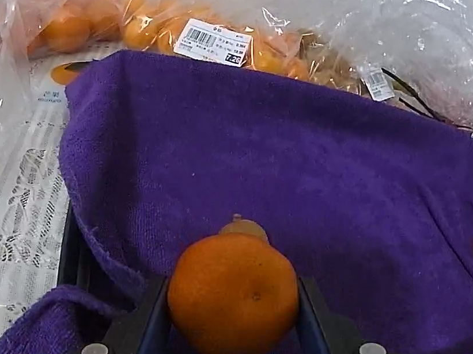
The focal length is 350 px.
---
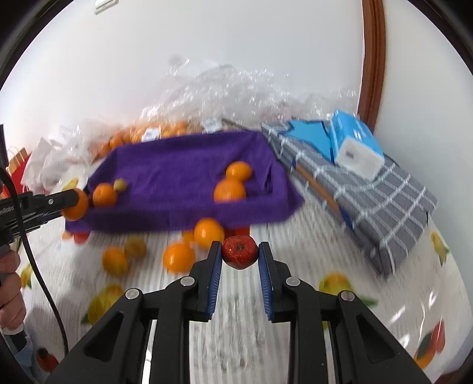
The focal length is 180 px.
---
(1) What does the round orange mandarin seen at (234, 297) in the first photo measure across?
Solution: 3.9 centimeters
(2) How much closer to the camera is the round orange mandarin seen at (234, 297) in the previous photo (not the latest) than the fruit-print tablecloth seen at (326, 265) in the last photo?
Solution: 7.8 centimeters
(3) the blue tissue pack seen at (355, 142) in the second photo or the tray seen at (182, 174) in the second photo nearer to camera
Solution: the blue tissue pack
